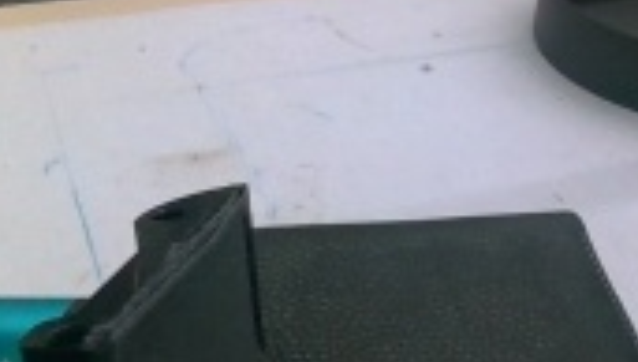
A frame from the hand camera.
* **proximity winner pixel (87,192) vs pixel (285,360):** pixel (285,360)
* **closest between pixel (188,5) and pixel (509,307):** pixel (509,307)
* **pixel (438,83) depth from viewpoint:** 0.338 metres
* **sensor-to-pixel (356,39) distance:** 0.374 metres
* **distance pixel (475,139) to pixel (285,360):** 0.133 metres
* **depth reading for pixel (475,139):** 0.300 metres
